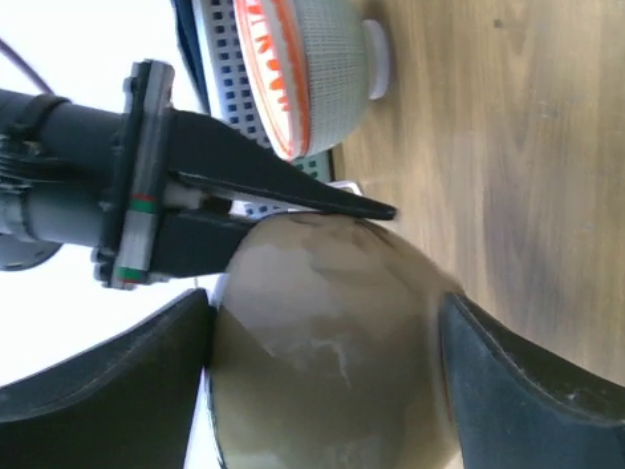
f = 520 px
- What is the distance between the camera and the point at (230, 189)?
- 17.8 cm, roughly.
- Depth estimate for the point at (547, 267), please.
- The depth is 19.3 cm.
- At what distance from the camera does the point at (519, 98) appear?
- Roughly 19.2 cm from the viewpoint.
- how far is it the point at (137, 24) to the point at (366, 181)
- Around 41.5 cm.
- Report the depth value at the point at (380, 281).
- Maybe 14.3 cm.
